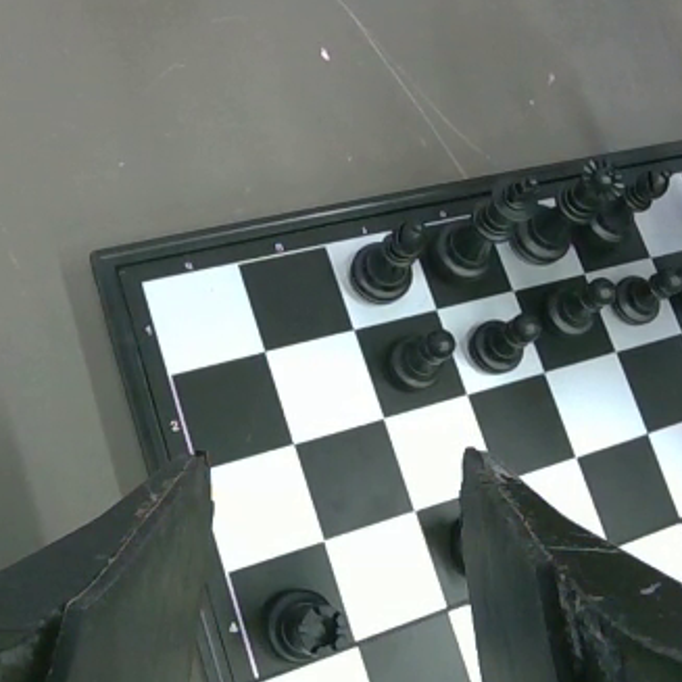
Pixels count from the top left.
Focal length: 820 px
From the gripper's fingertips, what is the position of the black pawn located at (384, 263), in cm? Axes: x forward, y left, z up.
(15.3, -2.0, 5.8)

